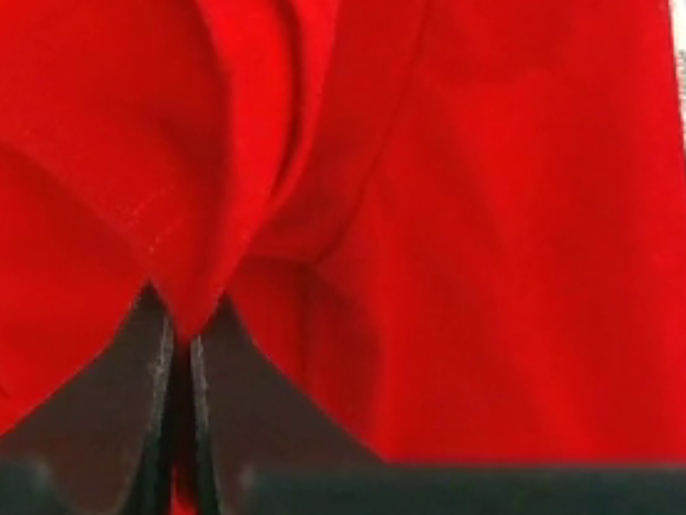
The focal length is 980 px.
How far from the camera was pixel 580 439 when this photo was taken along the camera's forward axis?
0.777 feet

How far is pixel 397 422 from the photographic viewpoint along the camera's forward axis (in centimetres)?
23.3

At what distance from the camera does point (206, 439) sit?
0.283 ft

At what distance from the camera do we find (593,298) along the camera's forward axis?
9.30 inches

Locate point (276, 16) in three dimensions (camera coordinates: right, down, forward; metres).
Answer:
(-0.011, -0.040, 0.159)

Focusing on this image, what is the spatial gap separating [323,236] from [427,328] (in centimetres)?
3.2

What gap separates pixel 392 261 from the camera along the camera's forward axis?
23.2 centimetres

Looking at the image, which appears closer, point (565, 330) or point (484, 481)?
point (484, 481)

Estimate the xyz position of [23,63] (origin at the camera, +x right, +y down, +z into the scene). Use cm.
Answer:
(-6.5, -4.0, 19.0)

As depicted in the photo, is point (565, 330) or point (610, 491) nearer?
point (610, 491)

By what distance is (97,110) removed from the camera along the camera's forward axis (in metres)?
0.183

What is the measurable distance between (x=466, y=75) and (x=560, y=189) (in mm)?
34

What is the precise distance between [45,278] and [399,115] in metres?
0.090

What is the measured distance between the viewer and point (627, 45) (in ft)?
0.775

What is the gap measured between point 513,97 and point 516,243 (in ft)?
0.112

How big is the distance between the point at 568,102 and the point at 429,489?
8.28 inches

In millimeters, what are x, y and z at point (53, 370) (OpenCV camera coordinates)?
(-63, 25, 207)

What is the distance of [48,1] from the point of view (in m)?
0.190

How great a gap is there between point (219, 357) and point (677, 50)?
177 mm

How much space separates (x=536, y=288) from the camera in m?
0.235
